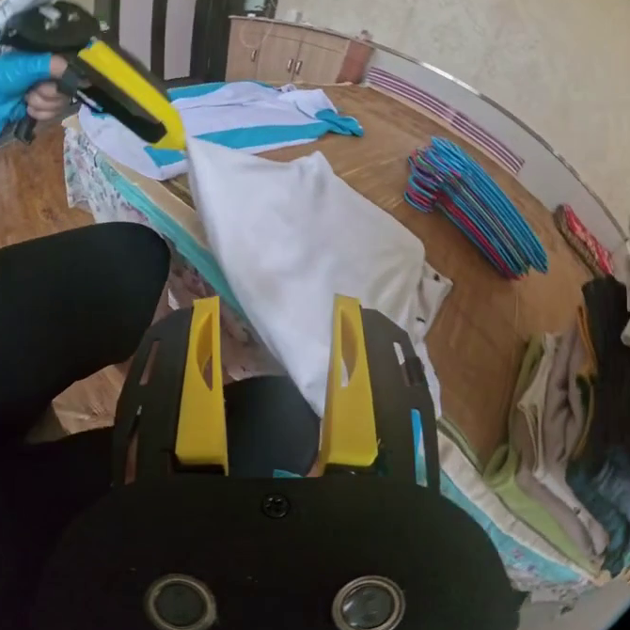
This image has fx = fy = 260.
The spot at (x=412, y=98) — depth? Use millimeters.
Approx. 1432 mm.
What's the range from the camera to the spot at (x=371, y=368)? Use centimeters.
Approx. 8.6 cm.
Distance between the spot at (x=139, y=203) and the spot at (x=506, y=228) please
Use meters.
Approx. 0.663 m.
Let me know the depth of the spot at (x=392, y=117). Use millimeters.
Approx. 1069 mm.
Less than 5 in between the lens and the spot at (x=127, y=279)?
No.
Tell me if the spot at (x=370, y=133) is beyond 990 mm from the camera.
No.
